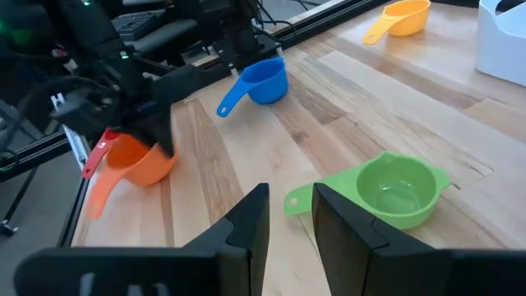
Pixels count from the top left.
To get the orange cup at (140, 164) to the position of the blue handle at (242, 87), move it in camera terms 12.5 centimetres to the right, 11.6 centimetres up and 7.3 centimetres forward.
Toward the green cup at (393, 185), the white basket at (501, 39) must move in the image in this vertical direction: down.
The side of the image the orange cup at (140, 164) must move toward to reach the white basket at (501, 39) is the right.
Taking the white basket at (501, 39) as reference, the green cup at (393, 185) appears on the left side in the photo.
